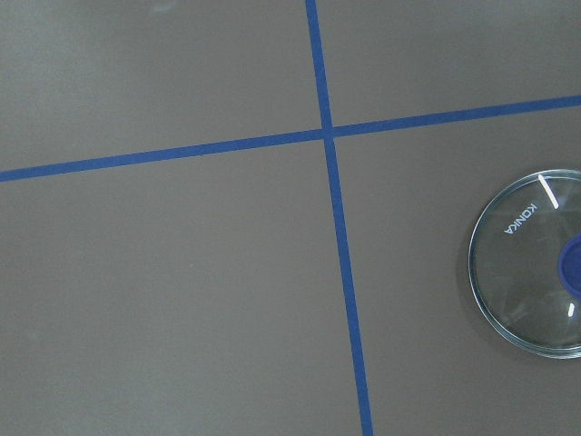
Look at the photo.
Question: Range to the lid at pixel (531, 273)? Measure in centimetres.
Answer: Roughly 39.8 cm

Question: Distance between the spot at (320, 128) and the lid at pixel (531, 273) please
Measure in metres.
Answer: Roughly 0.243 m

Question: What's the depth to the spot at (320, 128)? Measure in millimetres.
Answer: Roughly 412 mm

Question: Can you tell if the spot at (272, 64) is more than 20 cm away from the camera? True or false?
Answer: True

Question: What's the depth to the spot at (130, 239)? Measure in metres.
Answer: Roughly 0.414 m

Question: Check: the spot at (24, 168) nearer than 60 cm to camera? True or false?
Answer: True

